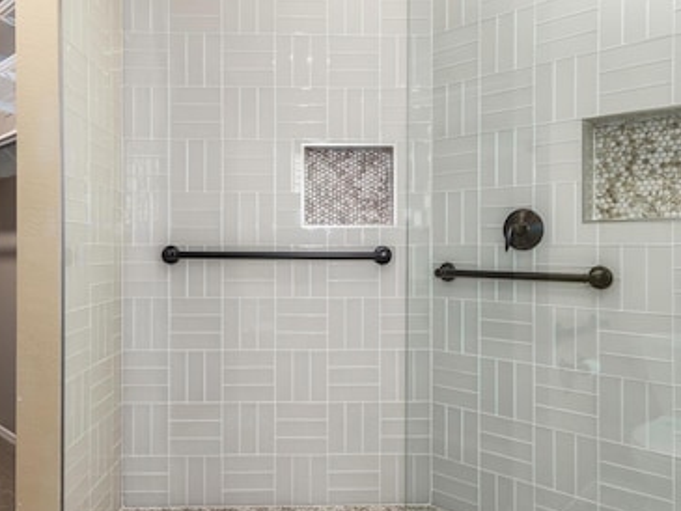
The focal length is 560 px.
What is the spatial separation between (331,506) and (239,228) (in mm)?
1098

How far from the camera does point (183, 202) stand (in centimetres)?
209

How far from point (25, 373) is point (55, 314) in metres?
0.18

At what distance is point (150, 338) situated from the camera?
82.4 inches

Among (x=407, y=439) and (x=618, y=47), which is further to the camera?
(x=407, y=439)

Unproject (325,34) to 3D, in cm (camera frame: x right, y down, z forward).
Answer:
(-6, -83, 209)

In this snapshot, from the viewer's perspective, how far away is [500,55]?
5.83 feet

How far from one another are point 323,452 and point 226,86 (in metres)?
1.42

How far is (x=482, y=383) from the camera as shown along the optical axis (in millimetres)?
1847

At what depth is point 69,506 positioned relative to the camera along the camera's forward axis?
1.65 metres

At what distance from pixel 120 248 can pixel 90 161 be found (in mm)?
392

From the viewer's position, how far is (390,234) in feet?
6.96

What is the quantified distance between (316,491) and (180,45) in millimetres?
1742

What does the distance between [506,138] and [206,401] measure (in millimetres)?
1414

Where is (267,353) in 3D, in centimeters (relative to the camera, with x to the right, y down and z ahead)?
(-28, 37, 212)

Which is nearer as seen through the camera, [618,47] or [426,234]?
[618,47]

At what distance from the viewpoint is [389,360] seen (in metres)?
2.14

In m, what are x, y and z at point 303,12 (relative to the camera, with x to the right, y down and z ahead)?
(-0.14, -0.91, 2.09)

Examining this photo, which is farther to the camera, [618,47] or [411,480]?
[411,480]

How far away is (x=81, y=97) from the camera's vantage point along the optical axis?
5.55ft

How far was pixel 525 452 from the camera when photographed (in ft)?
5.85
